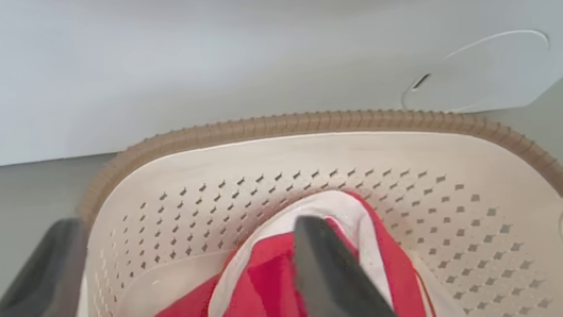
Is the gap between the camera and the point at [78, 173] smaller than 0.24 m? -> no
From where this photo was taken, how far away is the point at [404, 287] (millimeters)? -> 338
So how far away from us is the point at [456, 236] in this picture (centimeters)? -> 38.4
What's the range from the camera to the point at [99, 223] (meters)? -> 0.249
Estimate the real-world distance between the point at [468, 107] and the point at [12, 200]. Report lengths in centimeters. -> 38.9
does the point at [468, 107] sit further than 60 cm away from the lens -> no
